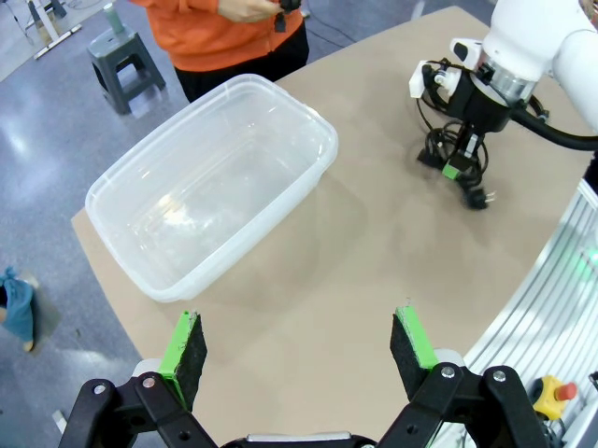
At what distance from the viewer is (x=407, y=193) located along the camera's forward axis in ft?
1.817

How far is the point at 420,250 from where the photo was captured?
51.6 cm

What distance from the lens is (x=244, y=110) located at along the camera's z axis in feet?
1.763

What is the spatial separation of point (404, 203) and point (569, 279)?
542 mm

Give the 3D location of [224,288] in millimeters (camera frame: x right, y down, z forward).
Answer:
(-107, 86, 486)

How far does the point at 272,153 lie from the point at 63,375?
1.437m

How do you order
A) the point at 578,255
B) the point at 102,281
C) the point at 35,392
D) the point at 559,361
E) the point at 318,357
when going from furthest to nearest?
the point at 35,392 > the point at 578,255 > the point at 559,361 > the point at 102,281 > the point at 318,357

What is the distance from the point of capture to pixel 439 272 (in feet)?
1.650

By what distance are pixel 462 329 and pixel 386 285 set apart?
0.469 ft

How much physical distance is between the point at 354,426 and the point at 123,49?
6.081 feet

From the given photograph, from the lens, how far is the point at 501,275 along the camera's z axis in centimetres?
50.2

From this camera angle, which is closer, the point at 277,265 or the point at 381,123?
the point at 277,265

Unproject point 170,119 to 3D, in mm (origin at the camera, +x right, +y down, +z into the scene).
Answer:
(-187, -163, 459)

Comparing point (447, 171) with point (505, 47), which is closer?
point (505, 47)

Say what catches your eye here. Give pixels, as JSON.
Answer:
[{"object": "clear plastic tub", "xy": [253, 234]}]

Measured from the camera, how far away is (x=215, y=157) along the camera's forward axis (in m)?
0.555

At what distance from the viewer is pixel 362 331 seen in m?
0.467

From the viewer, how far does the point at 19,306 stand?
116.7 centimetres
